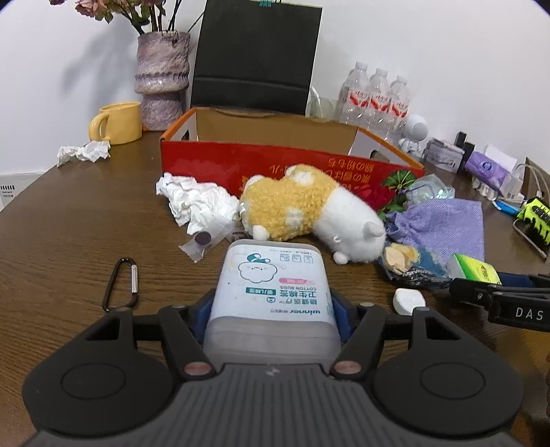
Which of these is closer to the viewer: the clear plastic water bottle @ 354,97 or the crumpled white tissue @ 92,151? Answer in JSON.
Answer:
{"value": "crumpled white tissue"}
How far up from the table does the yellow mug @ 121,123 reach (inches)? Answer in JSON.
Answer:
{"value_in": 2.9}
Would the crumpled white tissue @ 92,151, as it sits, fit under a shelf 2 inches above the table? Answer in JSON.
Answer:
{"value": true}
